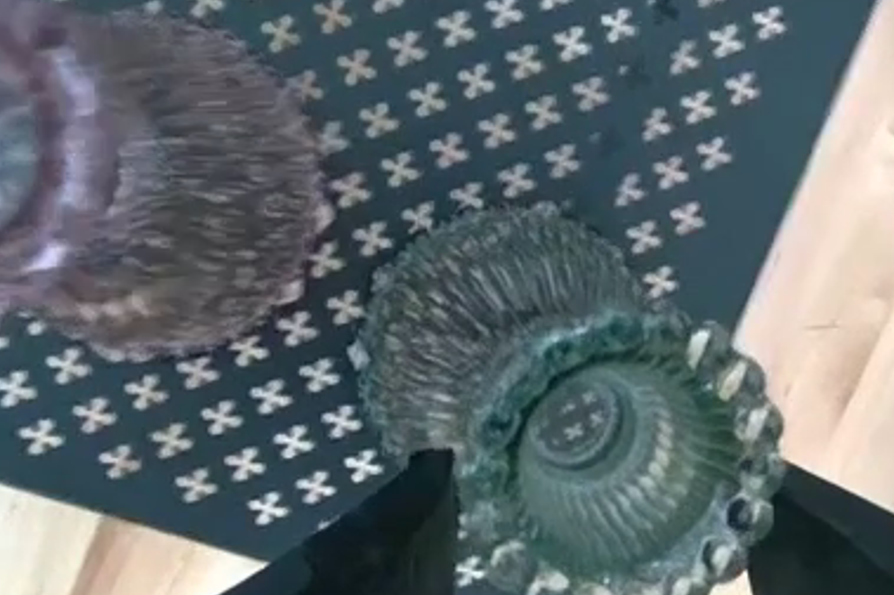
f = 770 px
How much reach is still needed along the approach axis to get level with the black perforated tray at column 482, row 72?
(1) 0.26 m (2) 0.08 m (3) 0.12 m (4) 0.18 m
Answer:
2
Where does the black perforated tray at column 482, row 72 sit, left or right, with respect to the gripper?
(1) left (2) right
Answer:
1
